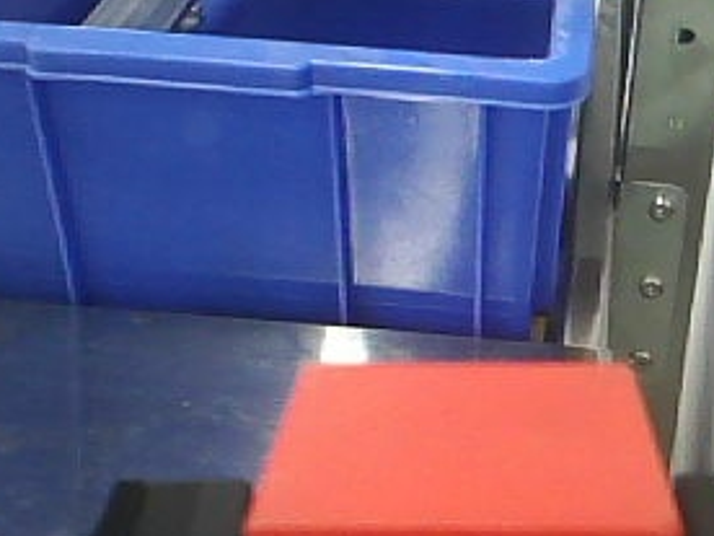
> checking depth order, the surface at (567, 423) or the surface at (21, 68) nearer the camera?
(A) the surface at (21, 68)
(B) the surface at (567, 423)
B
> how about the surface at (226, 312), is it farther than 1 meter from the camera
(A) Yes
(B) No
B
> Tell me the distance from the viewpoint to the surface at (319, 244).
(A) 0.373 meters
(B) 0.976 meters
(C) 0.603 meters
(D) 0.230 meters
C
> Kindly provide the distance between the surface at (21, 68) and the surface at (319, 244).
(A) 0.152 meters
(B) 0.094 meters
A
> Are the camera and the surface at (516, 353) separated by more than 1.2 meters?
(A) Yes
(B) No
B
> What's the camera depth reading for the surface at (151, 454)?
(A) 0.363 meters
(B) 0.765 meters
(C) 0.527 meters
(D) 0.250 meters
C
